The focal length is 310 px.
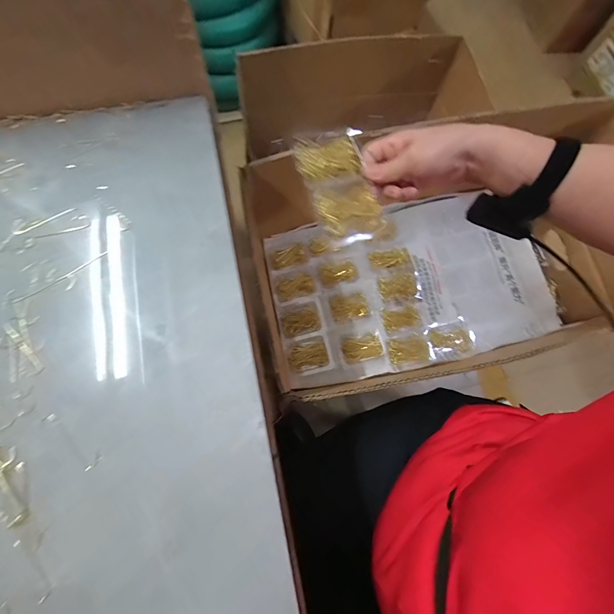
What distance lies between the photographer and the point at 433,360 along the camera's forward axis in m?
0.574

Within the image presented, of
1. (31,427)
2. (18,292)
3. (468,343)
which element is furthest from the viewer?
(468,343)

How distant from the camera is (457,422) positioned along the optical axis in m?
0.413

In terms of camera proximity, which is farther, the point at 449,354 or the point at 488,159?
the point at 449,354

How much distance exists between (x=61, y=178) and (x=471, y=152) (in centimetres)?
43.6

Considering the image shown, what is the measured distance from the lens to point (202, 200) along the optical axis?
334mm

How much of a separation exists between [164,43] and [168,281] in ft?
0.796

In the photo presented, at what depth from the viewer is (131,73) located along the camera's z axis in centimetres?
33.9

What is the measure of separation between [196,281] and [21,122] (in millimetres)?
287

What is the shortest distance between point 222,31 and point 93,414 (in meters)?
1.431

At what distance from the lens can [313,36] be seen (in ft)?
3.484

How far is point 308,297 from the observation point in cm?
61.2

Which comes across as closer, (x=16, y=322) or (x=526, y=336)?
(x=16, y=322)

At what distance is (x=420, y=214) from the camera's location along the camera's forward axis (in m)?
0.670

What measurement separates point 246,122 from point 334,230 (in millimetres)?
749

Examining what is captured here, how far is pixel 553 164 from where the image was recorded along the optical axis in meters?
0.296

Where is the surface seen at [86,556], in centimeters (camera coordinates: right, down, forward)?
(-17.4, 19.7, 24.5)

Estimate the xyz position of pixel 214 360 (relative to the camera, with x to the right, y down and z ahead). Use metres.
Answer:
(-0.085, 0.049, 0.287)

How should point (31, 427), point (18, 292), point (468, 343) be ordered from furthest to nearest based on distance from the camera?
1. point (468, 343)
2. point (18, 292)
3. point (31, 427)

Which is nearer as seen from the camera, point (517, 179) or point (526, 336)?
point (517, 179)

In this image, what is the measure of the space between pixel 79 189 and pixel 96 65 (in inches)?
5.08

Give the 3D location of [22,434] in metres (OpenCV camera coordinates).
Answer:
(-0.244, 0.109, 0.266)

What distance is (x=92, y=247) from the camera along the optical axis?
0.318 metres
